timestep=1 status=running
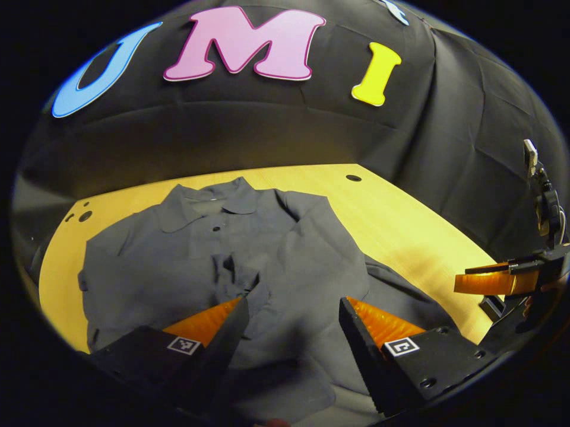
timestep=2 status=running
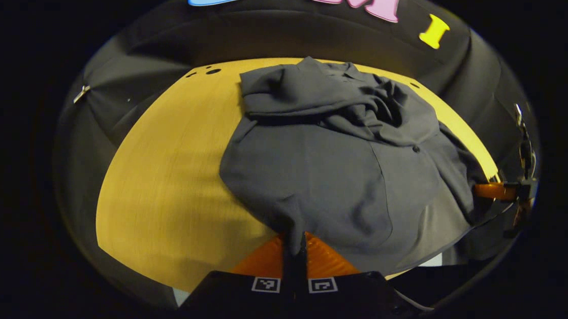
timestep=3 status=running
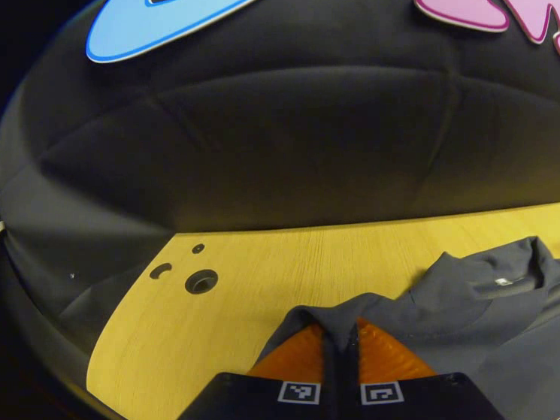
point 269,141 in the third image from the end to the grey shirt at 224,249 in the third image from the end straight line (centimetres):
39.0
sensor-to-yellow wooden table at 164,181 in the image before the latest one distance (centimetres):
18.3
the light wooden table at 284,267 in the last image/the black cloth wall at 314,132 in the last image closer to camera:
black cloth wall
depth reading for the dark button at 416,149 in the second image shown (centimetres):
21.0
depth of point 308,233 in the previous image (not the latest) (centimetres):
13.5
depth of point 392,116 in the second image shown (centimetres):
22.4
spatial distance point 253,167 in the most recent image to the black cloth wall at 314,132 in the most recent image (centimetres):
9.0
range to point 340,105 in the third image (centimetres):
21.9
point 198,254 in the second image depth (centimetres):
12.6
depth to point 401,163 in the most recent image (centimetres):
26.0
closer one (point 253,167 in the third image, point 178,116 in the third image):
point 178,116 in the third image
